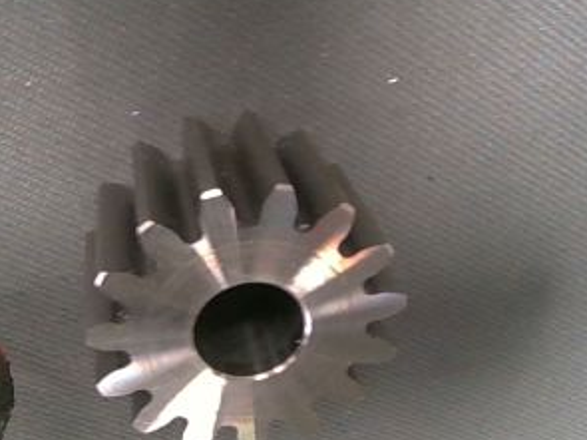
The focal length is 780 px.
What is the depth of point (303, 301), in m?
0.098
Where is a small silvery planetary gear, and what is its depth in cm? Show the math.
Position in the image: (237, 259)
Edge pixels: (92, 281), (371, 281)
Span in pixels = 371 − 92 = 279 px
Actual span ≈ 3.5 cm
Depth = focal length × actual span / span in pixels = 780 × 3.5 / 279 = 9.8 cm
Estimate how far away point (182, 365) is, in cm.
9.9
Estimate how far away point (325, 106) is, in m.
0.114
